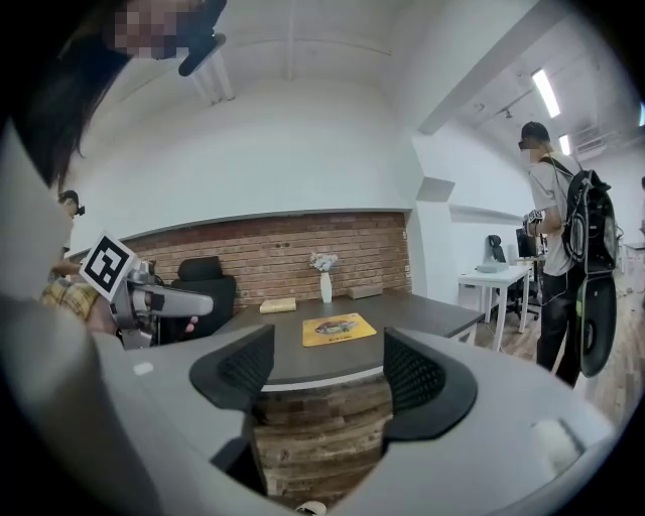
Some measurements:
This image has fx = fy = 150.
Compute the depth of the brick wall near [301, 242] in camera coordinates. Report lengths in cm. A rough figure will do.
118

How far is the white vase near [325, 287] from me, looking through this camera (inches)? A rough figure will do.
41

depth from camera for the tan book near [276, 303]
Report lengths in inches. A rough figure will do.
38

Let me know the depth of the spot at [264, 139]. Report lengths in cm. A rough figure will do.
103

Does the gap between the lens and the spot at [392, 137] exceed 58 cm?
yes

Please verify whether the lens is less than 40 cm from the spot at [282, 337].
no

